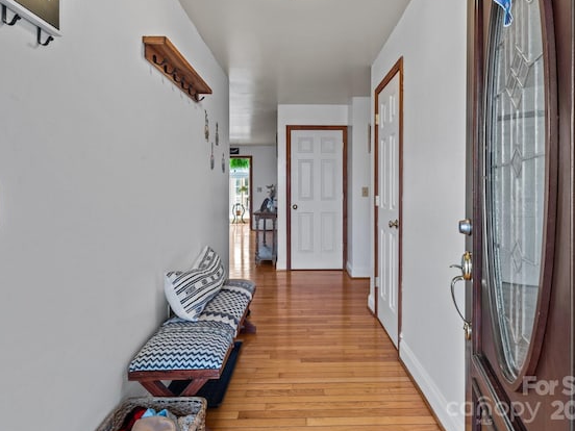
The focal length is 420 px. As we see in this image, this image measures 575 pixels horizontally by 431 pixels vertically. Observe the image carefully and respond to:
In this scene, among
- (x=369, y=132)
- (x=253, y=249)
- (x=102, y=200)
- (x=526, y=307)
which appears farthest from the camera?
(x=253, y=249)

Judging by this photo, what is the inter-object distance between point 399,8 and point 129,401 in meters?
2.78

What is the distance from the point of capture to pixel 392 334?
10.5 ft

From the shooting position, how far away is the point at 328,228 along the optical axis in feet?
19.9

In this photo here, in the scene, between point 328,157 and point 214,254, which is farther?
point 328,157

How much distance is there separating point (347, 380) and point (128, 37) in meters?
2.21

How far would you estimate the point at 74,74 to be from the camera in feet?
4.62

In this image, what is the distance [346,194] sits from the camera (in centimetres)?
606

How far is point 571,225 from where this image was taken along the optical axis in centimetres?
52

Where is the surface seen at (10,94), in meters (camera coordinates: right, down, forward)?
(-0.71, -0.31, 1.09)

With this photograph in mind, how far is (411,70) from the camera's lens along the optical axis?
2.64 metres

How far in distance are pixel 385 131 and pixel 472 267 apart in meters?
2.66

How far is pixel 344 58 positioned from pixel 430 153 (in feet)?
6.26

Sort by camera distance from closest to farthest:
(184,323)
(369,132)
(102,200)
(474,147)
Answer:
(474,147)
(102,200)
(184,323)
(369,132)

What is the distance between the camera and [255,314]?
3956 mm

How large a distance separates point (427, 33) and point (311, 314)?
259 centimetres

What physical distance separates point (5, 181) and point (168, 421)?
39.1 inches

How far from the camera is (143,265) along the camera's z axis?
2.04 meters

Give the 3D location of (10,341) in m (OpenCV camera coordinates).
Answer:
(-0.71, 0.33, 1.09)

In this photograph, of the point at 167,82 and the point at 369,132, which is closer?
the point at 167,82

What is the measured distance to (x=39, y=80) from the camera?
47.7 inches

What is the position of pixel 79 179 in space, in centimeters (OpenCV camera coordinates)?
(-70, -12, 143)
